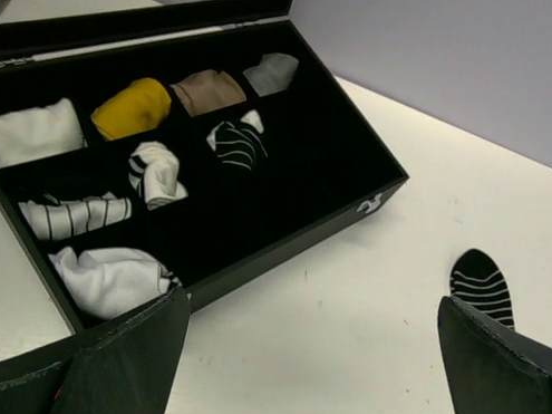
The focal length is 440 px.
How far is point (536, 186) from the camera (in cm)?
70.1
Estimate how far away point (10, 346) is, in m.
0.340
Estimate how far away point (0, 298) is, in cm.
35.0
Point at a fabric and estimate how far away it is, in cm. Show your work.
Location: (15, 137)
Endpoints: (24, 109), (35, 159)
Size in pixels = √((35 − 24)² + (159 − 109)²) = 51 px
Real size ≈ 4.5 cm
Distance from the camera = focal length × real size ÷ size in pixels = 440 × 4.5 ÷ 51 = 38.8 cm
